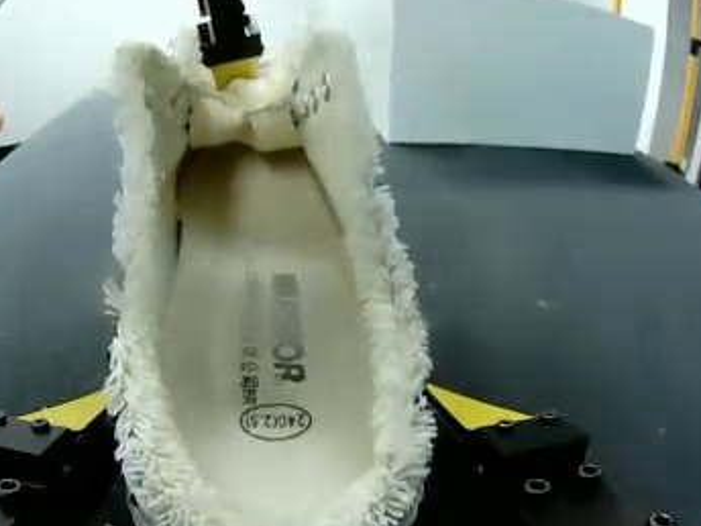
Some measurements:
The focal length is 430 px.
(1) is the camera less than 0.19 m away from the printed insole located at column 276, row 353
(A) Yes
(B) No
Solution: A
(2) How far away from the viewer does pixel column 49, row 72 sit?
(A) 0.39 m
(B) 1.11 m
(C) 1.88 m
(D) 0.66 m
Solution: B
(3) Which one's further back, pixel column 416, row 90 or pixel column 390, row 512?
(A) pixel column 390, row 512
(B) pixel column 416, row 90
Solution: B
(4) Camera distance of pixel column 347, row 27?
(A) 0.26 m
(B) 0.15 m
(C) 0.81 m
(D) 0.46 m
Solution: D
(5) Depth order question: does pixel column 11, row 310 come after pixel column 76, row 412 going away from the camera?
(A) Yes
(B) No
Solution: A
